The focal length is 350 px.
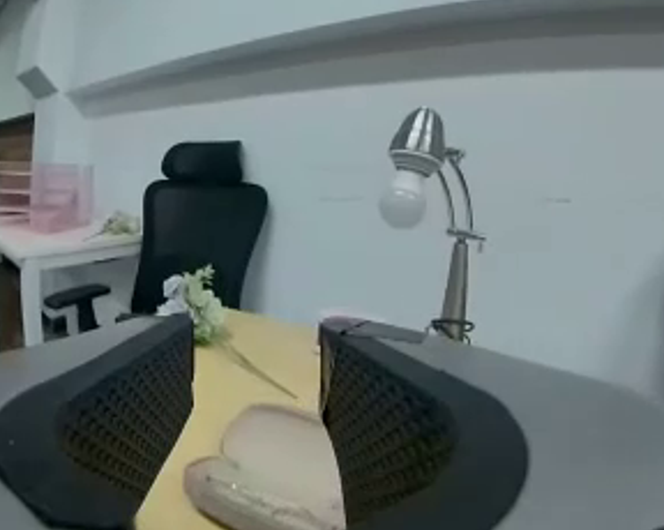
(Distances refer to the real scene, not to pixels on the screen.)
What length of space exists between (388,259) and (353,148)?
34.7 cm

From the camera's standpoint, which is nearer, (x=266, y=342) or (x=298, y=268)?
(x=266, y=342)

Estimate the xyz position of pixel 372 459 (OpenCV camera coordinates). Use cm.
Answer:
(1.2, 5.4, 9.8)

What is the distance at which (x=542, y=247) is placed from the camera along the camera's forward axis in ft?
2.95

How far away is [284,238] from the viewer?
1.19m

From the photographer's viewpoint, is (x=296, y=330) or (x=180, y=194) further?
(x=180, y=194)

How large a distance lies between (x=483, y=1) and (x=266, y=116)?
0.77 metres

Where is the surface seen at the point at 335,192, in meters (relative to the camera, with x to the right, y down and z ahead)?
(0.014, -0.222, 1.083)

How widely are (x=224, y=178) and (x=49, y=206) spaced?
2.469 feet

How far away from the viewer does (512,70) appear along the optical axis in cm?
80.7

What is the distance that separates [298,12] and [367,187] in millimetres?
572

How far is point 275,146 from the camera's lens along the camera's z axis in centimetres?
112.6

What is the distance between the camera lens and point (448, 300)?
20.20 inches

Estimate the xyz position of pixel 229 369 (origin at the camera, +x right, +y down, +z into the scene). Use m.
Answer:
(-0.156, 0.172, 0.557)

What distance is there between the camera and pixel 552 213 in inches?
34.20

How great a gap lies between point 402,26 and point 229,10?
591 mm

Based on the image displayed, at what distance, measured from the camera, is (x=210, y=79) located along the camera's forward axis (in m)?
1.17

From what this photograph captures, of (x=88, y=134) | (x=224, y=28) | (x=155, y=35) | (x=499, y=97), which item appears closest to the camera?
(x=499, y=97)

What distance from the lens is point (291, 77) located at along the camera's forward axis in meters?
1.04

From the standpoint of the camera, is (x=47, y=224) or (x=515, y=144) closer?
(x=515, y=144)

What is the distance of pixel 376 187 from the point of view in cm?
103.2

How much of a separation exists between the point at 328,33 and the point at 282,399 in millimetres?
940

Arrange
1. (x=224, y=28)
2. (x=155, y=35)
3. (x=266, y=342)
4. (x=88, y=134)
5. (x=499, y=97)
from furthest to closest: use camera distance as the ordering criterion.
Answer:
(x=88, y=134) → (x=155, y=35) → (x=224, y=28) → (x=499, y=97) → (x=266, y=342)
